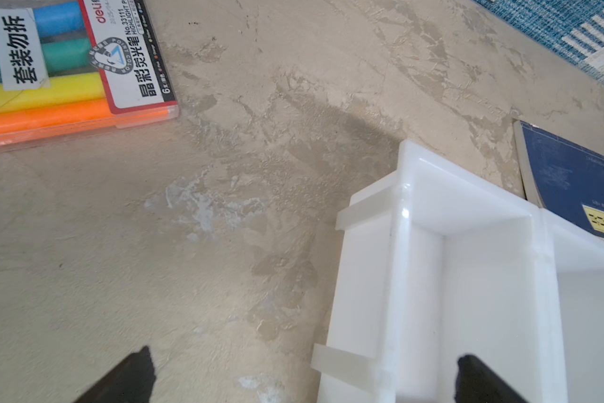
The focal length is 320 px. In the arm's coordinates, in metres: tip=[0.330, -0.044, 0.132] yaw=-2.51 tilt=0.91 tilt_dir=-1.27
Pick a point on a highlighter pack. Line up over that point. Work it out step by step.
Highlighter pack: pixel (29, 64)
Spot straight below the gripper: (227, 351)
Offset right in the picture ~ -0.127 m
Offset up in the picture ~ 0.144 m
Picture right, in the arm's axes = (cos(yaw), sin(yaw)) = (cos(-2.51), sin(-2.51)) = (-0.807, -0.590)
Picture up, in the arm's axes = (-sin(yaw), cos(yaw)) = (0.590, -0.807)
Move = offset right * picture right + offset up * picture up = -0.127 * (-0.807, -0.590) + 0.144 * (0.590, -0.807) = (0.187, -0.041) m
Target = tip + move = (0.330, -0.044) + (0.187, -0.041) = (0.517, -0.085) m
Distance to move = sqrt(0.187**2 + (-0.041)**2) = 0.191 m
Lined up to begin with (within 0.02 m)? 0.191 >= 0.02, so no
